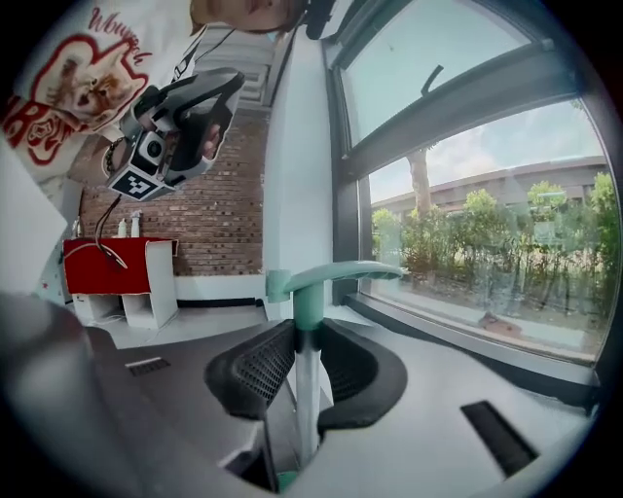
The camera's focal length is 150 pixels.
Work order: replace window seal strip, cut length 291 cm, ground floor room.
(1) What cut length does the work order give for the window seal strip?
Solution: The cut length given is 291 cm.
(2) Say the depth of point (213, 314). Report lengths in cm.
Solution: 121.4 cm
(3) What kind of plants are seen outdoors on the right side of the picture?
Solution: Green bushes
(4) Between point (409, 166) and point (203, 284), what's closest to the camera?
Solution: point (409, 166)
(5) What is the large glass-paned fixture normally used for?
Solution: Letting in daylight
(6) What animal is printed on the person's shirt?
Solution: A cat
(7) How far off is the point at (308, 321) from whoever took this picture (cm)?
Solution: 9.8 cm
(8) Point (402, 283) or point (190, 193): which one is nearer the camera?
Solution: point (402, 283)
